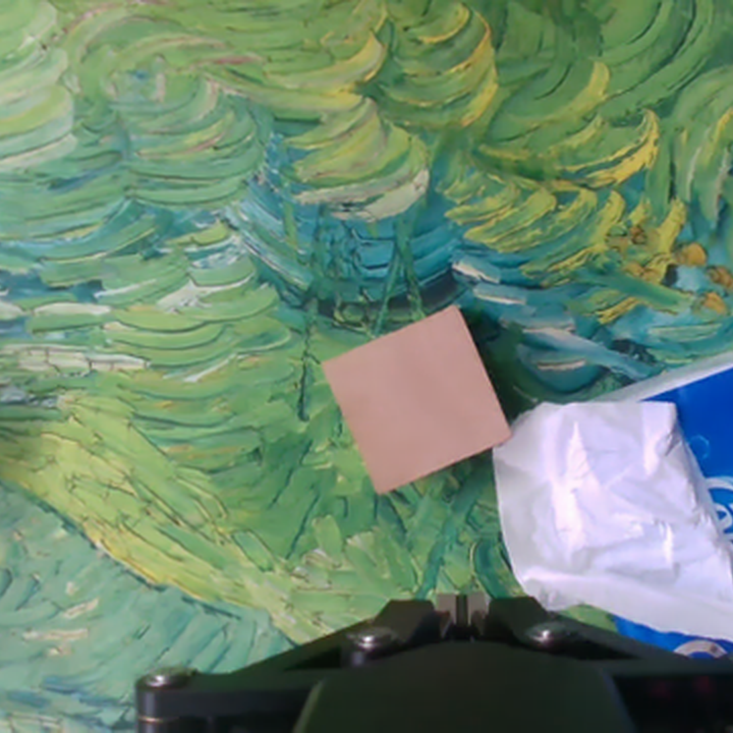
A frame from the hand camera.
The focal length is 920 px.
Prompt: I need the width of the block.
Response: 5.9 cm.

